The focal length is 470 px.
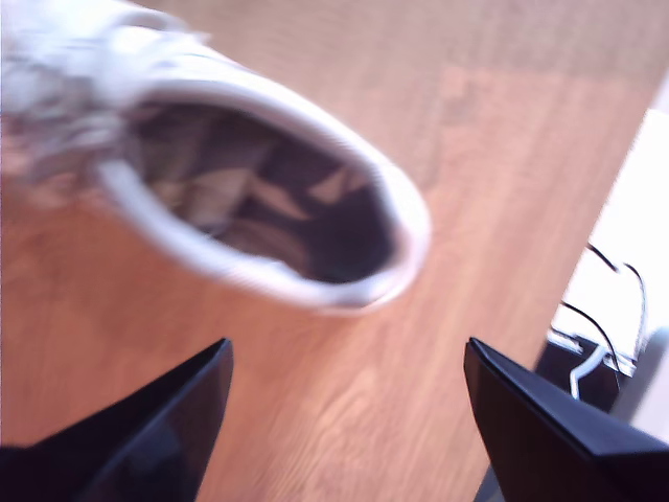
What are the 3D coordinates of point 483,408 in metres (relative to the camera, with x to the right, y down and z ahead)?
(0.035, 0.039, 0.118)

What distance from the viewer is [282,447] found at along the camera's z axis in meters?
0.281

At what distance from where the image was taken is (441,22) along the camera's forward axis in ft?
0.866

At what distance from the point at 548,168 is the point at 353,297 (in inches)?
5.97

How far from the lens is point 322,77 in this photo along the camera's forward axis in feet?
0.868

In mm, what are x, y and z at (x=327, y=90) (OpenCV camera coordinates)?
(-7, -90, 265)

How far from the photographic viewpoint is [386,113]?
267mm

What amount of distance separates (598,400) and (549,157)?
0.703 m

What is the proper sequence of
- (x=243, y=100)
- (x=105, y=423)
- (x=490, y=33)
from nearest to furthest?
(x=105, y=423), (x=243, y=100), (x=490, y=33)

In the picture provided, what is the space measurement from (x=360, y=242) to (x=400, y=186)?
0.051 meters

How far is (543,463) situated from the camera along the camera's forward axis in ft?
0.302

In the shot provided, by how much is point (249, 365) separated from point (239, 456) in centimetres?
5.4

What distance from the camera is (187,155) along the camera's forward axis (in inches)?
8.83

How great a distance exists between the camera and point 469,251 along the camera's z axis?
27.6 cm

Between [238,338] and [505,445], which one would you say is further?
[238,338]

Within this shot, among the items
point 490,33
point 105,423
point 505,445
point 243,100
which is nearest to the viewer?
point 105,423

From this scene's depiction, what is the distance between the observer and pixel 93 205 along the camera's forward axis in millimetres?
267

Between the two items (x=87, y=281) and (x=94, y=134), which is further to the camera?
(x=87, y=281)

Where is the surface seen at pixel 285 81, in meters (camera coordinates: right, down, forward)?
(-0.030, -0.095, 0.264)

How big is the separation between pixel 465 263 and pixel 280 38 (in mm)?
164

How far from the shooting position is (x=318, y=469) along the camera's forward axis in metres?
0.283

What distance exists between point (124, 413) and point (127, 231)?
0.656 ft
